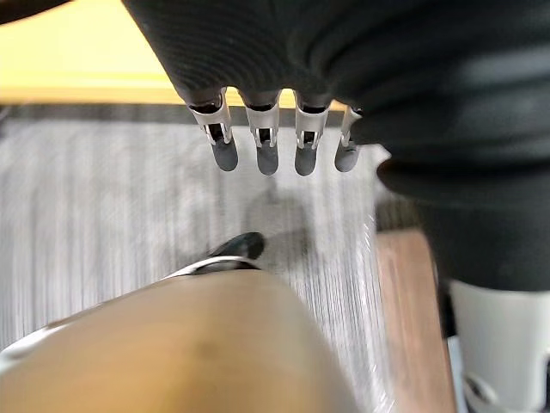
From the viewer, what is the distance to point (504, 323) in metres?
0.058

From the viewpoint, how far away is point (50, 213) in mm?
545

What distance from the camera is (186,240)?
0.564 meters

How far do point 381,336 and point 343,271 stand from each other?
0.172 m

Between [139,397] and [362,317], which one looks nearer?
[139,397]

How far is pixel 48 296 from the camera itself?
52.9 cm

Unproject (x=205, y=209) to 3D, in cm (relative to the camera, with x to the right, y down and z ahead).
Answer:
(-17.1, -0.9, 57.2)

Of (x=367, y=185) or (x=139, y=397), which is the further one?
(x=367, y=185)

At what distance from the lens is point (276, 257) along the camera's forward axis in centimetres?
57.6

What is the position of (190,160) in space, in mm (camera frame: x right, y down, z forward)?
(-208, -119, 579)

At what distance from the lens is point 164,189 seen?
0.569 meters

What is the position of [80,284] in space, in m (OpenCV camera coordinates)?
(-0.422, 0.147, 0.539)

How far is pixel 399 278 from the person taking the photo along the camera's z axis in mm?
551

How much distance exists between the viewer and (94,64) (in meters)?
0.343

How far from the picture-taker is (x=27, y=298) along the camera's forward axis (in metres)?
0.523

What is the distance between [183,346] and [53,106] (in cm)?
70.6

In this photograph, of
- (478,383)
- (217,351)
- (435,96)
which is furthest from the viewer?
(217,351)

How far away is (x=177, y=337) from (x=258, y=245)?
0.460 meters

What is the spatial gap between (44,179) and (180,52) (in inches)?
26.63

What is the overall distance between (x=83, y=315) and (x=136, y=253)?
50.0 centimetres

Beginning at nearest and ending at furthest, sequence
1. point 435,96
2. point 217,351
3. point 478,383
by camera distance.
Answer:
point 435,96 → point 478,383 → point 217,351

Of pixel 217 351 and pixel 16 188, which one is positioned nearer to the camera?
pixel 217 351
